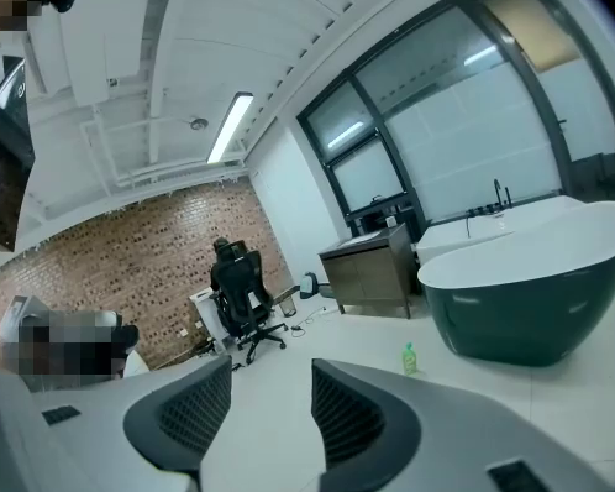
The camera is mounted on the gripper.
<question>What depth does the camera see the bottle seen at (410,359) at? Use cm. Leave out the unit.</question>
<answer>89</answer>
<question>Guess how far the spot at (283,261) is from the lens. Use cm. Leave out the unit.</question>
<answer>339</answer>
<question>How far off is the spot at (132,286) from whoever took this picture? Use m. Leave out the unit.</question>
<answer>1.74</answer>
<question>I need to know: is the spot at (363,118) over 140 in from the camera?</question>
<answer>No.</answer>
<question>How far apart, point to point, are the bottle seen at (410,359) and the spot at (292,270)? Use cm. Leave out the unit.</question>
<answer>263</answer>
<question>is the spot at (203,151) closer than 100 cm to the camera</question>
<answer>No.</answer>
